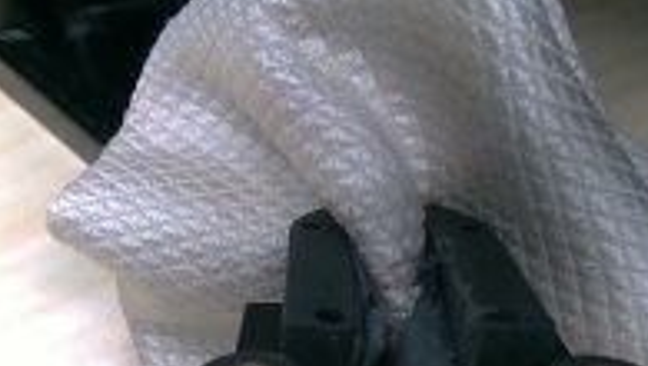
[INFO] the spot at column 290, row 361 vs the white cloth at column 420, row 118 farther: The white cloth at column 420, row 118.
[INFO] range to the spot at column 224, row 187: 97 mm.
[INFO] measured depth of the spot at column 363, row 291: 88 mm.
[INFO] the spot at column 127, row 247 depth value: 96 mm.
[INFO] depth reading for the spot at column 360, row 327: 81 mm.
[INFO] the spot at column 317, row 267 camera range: 83 mm.
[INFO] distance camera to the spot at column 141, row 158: 98 mm.
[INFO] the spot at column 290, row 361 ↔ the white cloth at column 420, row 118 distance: 38 mm.
